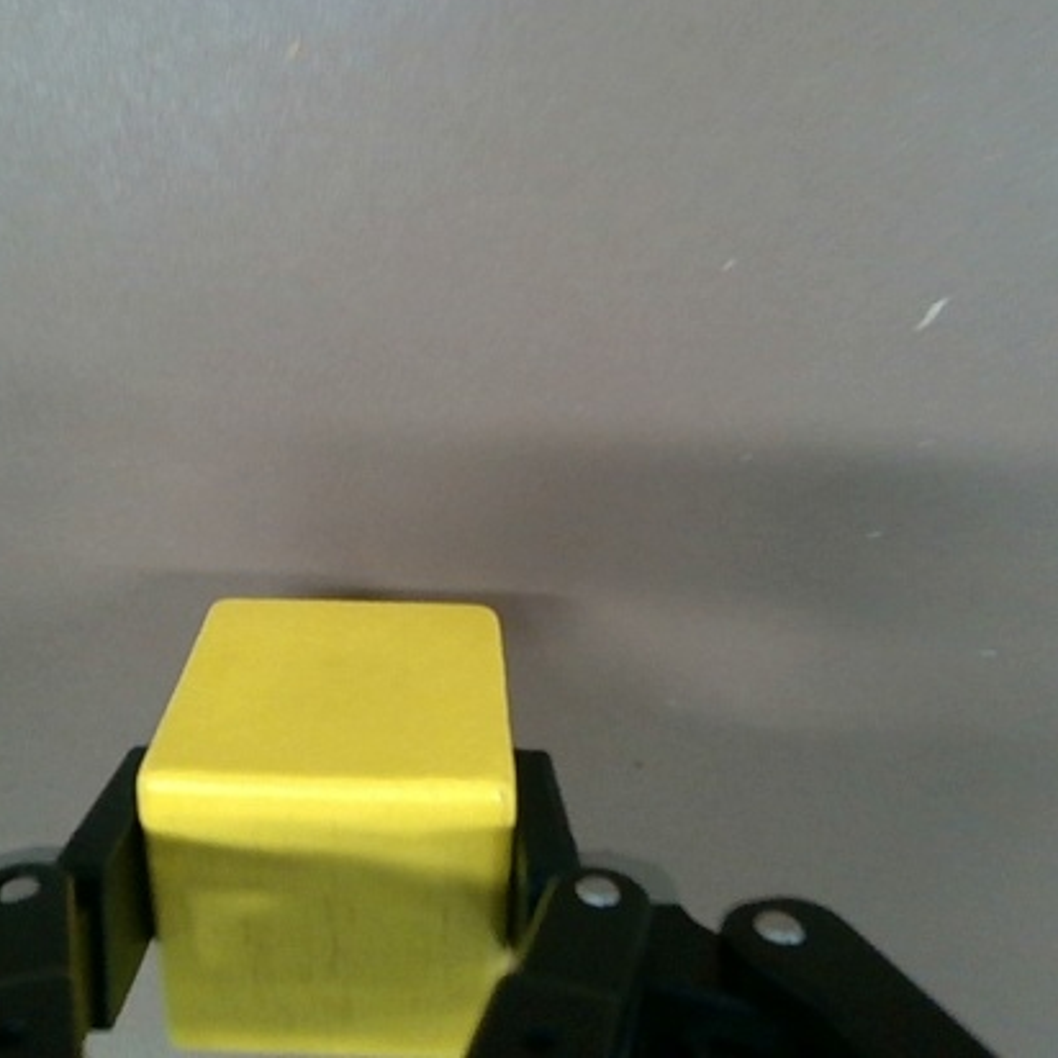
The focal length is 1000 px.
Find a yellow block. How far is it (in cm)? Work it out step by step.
Location: (327, 774)
Endpoints: (144, 823), (511, 830)
Size in the image = √((511 − 144)² + (830 − 823)²) = 367 px
Actual size ≈ 4.8 cm
Distance from the camera = focal length × actual size / size in the image = 1000 × 4.8 / 367 = 13.1 cm
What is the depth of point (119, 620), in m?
0.206
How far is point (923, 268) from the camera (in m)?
0.184
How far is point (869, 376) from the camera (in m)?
0.188
